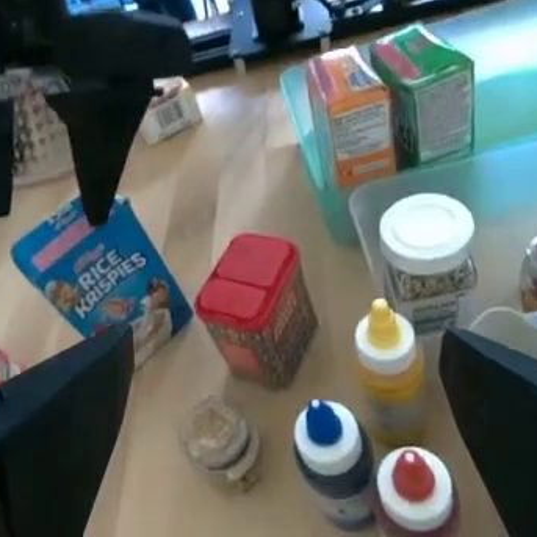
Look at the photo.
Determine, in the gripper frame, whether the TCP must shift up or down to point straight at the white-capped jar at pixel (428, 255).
Down.
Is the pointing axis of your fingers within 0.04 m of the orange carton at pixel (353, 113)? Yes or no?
No.
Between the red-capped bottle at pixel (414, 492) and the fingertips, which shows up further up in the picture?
The fingertips.
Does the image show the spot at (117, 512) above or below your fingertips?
Below.
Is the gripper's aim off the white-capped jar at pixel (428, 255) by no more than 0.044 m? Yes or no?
No.
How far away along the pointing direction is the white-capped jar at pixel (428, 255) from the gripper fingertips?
0.134 m.
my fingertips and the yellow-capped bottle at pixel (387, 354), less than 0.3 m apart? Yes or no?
Yes.
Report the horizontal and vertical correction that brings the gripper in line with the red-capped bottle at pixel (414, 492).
0.055 m right / 0.089 m down.
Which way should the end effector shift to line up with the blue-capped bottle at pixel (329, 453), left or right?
Right.
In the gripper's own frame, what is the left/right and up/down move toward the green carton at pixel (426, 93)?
0.107 m right / 0.046 m up.
